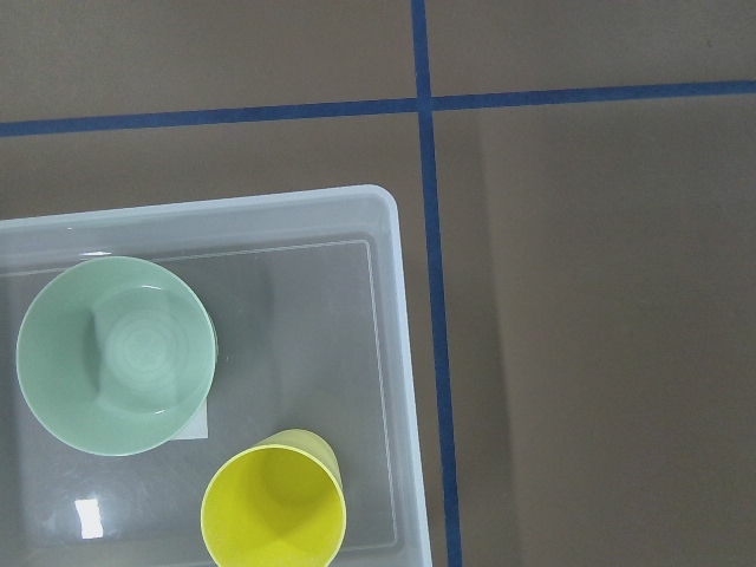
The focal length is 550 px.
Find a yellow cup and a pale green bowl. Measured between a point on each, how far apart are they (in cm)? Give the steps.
Yellow cup: at (272, 510), depth ≈ 35.6 cm
Pale green bowl: at (116, 354), depth ≈ 37.5 cm
Difference across the image ≈ 14.8 cm
Depth difference = 37.5 - 35.6 = 1.9 cm
Distance = √(difference across the image² + depth difference²) = √(14.8² + 1.9²) = 14.9 cm
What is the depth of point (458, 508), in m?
0.376
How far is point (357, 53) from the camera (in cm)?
38.5
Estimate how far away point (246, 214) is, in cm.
30.1
